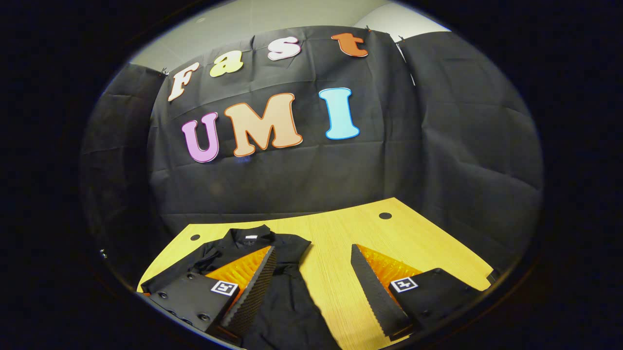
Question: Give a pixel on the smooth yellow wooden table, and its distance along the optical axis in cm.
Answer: column 389, row 238, 43.1cm

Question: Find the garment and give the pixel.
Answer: column 285, row 301

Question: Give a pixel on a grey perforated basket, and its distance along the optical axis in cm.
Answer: not visible

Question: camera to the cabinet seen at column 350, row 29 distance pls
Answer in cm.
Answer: cabinet not found

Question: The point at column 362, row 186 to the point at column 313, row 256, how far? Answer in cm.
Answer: 49.5cm

